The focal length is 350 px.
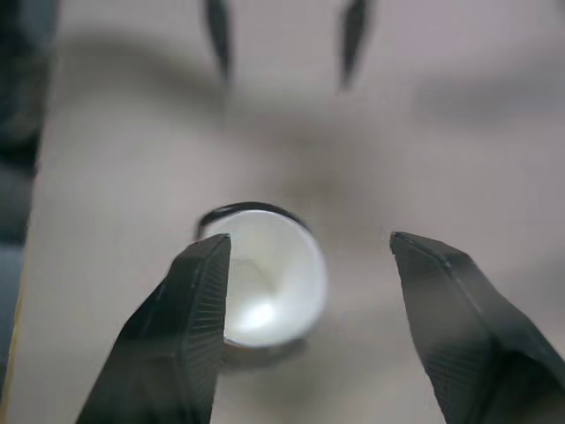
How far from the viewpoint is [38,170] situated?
296mm

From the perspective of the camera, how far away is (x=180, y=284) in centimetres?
7.0

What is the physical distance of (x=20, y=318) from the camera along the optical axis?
25.7 cm

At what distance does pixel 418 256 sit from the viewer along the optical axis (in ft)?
0.277

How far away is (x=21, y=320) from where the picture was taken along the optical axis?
25.7 centimetres

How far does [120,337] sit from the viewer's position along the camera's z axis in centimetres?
6.1

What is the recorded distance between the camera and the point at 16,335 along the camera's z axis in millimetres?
254

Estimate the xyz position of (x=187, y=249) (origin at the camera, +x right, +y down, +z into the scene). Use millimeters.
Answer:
(-22, 9, 86)

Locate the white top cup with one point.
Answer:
[265,286]

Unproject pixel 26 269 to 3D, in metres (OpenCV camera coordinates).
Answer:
(-0.196, 0.045, 0.269)

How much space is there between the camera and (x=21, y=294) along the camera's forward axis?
0.868 ft
